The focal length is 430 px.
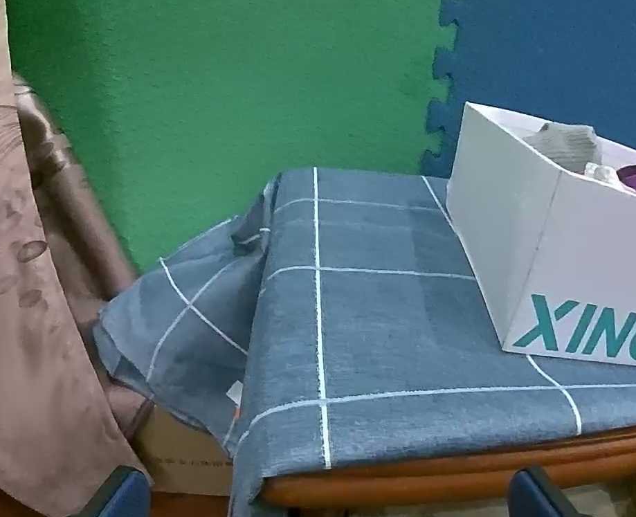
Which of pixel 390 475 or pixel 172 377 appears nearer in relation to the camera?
pixel 390 475

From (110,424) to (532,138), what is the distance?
1.911 feet

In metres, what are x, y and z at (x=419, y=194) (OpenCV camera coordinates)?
(0.108, -0.072, 0.449)

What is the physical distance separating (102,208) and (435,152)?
48.7cm

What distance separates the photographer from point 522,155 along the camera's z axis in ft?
0.74

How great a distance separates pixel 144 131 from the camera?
0.55 meters

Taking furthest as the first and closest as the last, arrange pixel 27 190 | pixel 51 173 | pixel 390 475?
pixel 51 173, pixel 27 190, pixel 390 475

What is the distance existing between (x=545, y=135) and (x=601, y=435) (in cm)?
24.4

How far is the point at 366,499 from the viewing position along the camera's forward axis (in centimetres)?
16.9

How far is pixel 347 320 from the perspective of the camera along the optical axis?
250mm

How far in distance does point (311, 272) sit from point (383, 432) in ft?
0.48

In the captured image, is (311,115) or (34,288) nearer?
(34,288)

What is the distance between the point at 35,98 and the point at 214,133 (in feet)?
0.98

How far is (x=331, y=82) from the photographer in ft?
1.71

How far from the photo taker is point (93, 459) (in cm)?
49.0

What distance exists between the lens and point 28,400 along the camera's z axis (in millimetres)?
435

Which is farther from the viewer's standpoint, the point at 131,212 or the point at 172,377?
the point at 131,212

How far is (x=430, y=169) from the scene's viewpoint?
56.6 cm

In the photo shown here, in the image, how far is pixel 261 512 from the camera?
0.19 meters

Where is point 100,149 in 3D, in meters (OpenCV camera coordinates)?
(-0.319, -0.175, 0.562)

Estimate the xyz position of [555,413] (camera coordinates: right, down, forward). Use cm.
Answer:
(11.7, 7.1, 17.5)

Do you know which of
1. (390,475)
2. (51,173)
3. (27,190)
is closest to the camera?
(390,475)

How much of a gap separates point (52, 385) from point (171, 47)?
1.533ft
